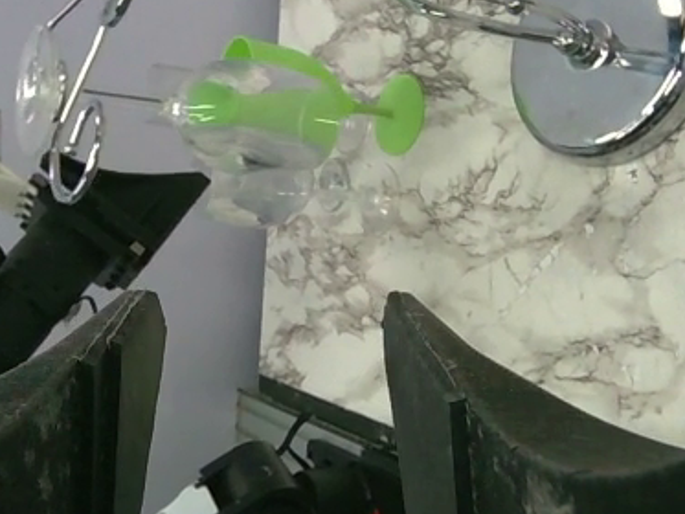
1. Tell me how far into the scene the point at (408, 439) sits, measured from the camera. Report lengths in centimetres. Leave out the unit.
11.5
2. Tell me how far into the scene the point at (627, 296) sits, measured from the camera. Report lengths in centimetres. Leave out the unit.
45.3
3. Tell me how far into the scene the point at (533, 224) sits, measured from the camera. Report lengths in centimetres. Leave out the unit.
51.8
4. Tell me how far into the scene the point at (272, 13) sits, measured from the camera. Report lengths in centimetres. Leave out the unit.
93.7
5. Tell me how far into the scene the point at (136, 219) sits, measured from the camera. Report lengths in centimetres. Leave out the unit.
47.7
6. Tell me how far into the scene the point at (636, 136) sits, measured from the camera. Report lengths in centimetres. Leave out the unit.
43.1
